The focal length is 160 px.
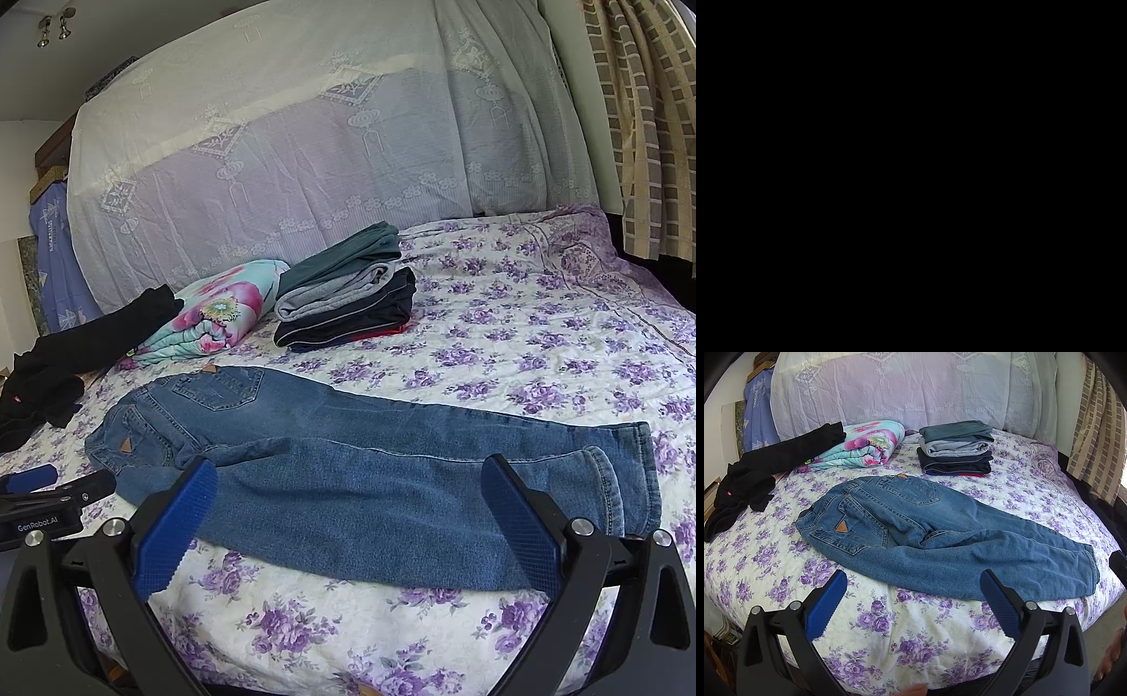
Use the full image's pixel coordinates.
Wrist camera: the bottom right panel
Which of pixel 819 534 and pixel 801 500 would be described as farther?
pixel 801 500

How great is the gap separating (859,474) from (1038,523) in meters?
0.548

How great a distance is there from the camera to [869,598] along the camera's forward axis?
0.639 ft

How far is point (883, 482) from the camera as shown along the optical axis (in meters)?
0.335

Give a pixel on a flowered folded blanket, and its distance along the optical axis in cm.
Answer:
[862, 449], 51.6 cm

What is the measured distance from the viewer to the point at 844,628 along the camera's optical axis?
0.525ft

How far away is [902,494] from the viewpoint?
12.94 inches

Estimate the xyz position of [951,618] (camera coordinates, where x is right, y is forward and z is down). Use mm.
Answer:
(50, 182, 120)

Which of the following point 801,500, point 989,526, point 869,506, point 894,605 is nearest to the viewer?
point 894,605

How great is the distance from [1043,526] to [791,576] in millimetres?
543

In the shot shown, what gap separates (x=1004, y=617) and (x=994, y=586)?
0.022 metres

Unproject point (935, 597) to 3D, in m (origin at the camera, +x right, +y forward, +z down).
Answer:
(0.031, 0.209, 0.099)

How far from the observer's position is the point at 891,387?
0.641 metres

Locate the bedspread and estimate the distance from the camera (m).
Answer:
[888, 630], 0.170 m

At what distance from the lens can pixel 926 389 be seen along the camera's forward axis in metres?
0.648

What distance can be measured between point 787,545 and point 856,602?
0.653 ft

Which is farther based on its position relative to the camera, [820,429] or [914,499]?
[820,429]

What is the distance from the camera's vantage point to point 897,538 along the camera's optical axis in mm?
276

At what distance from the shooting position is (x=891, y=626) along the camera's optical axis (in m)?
0.176
